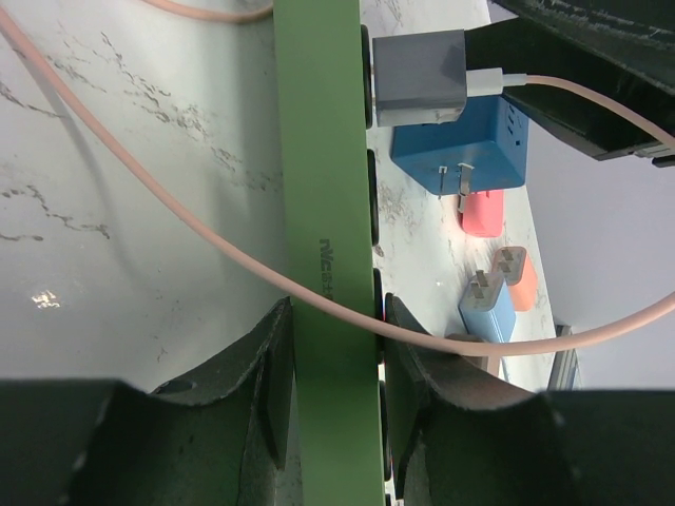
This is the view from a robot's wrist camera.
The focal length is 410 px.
Input: between the surface at <537, 66> and the surface at <140, 128> which is further from camera
Output: the surface at <537, 66>
Input: Which one is closer up, the surface at <178, 274> or the surface at <496, 303>?
Output: the surface at <178, 274>
Input: Report the depth value at the surface at <545, 261>. Round it.
Output: 23 in
Input: Which is further off, the surface at <488, 458> or the surface at <51, 104>?
Output: the surface at <51, 104>
